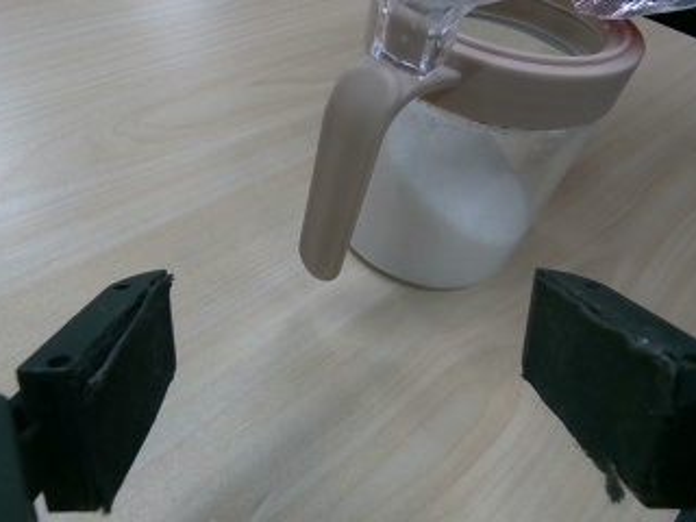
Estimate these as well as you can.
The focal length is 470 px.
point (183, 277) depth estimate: 17.5 cm.
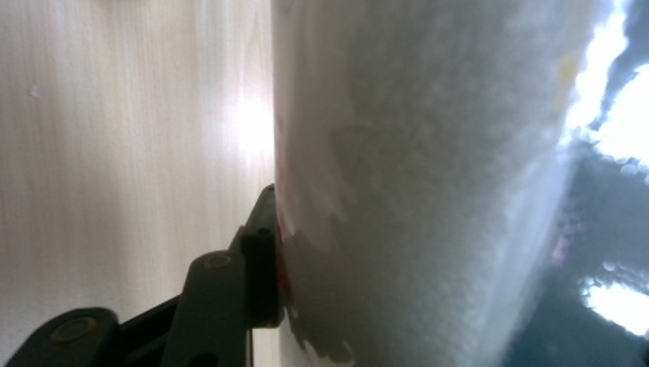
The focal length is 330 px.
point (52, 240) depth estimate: 13.7 cm.
